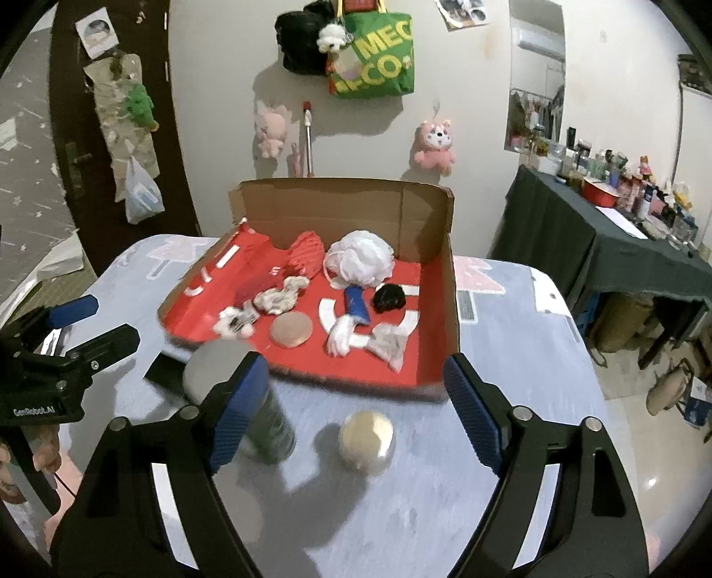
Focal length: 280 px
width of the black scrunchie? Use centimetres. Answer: Close to 4.7 cm.
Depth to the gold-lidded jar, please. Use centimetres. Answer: About 16.9 cm.
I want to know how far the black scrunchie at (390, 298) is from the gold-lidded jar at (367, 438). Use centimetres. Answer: It's about 20.9 cm.
